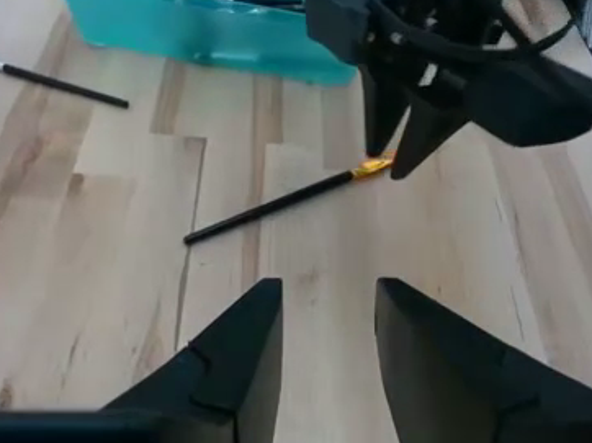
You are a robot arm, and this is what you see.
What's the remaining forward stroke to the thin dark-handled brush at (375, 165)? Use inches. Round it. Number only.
11
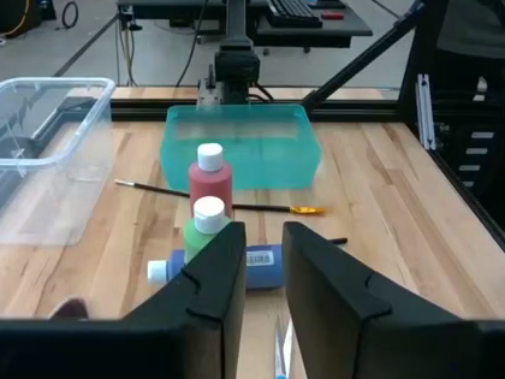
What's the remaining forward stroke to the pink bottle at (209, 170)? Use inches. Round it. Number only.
12
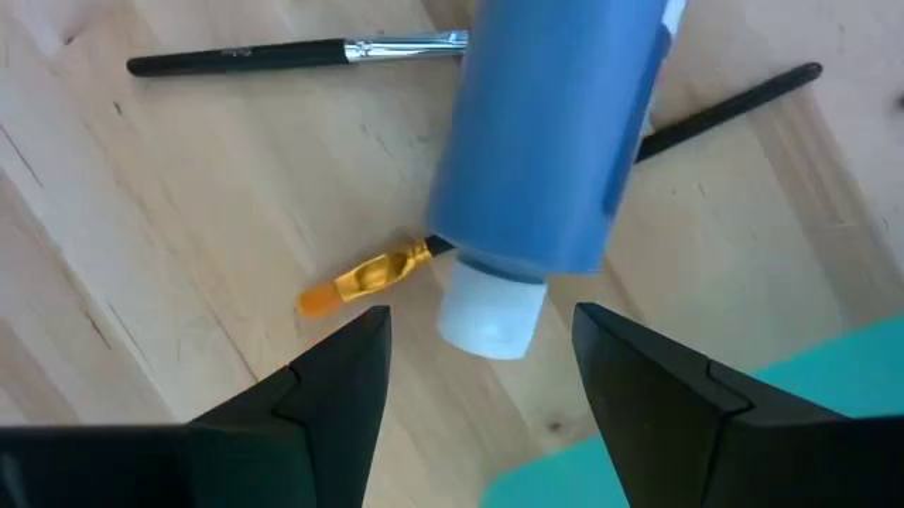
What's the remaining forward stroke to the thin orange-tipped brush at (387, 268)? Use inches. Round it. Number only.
2
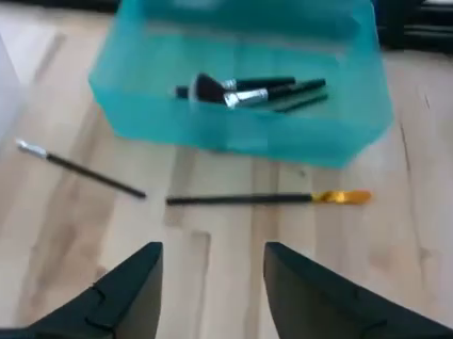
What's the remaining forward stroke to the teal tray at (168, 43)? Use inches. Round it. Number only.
14
